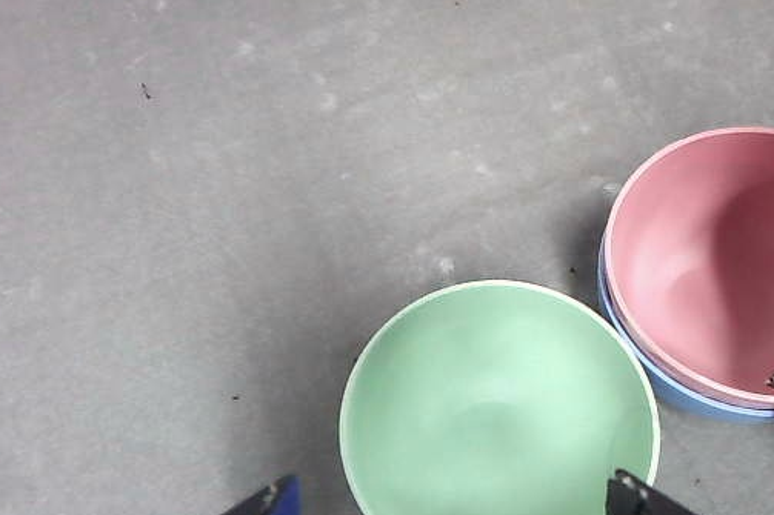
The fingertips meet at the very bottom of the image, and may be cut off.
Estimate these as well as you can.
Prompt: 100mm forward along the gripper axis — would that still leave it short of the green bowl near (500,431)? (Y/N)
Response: Y.

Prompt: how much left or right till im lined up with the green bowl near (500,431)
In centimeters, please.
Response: 2.6cm right.

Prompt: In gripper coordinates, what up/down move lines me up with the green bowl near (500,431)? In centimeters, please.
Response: 10.8cm down.

